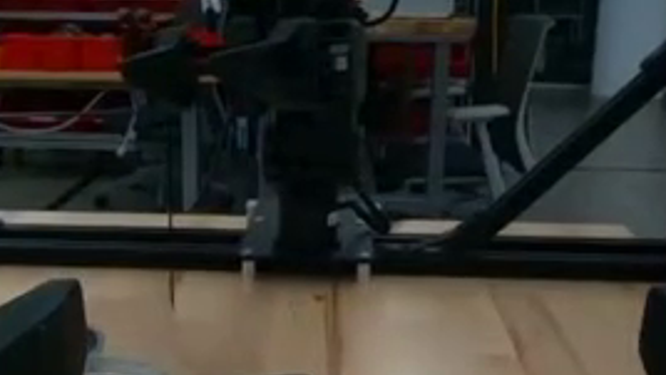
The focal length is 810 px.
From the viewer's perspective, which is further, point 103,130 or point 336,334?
point 103,130

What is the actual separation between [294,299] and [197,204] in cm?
265.9

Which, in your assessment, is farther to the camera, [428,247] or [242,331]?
[428,247]

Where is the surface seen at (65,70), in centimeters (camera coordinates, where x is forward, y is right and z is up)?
(298.2, -100.1, 43.8)

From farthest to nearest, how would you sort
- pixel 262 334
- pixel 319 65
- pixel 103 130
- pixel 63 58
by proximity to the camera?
1. pixel 103 130
2. pixel 63 58
3. pixel 262 334
4. pixel 319 65

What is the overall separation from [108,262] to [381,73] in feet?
7.705

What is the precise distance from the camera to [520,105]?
3.044 meters

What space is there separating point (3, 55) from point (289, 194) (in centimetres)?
263.0

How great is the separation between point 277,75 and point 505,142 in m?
2.621

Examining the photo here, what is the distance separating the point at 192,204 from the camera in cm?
332.1

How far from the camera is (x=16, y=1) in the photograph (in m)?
3.409

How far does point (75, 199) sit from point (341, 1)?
9.687ft

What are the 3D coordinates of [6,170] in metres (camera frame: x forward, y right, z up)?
(3.596, -1.481, 0.079)

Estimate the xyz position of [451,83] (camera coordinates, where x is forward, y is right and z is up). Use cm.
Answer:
(298.5, 43.3, 38.5)

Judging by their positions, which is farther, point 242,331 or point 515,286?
point 515,286

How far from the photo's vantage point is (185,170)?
10.820ft

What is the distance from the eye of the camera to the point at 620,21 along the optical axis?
16.893 feet

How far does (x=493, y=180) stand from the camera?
2.995m

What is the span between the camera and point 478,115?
2924mm

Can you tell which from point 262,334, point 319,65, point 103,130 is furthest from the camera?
point 103,130

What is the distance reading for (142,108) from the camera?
3.395 metres

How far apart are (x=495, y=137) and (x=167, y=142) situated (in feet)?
4.456

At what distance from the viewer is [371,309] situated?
0.691 metres
